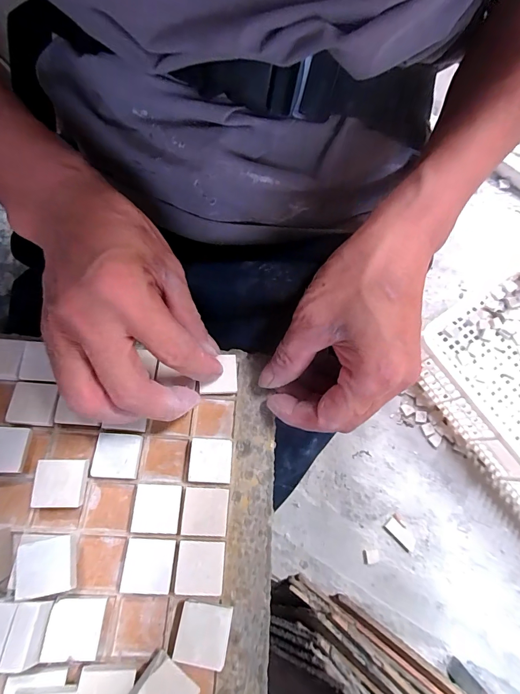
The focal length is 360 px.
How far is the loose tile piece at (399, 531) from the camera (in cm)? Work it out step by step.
Edge pixels: (386, 520), (414, 548)
Physical span ≈ 8.6 cm
Apparent span = sqrt((414 - 386)^2 + (548 - 520)^2) = 40 px
Distance = focal length * physical span / apparent span = 360 * 8.6 / 40 = 77.4 cm
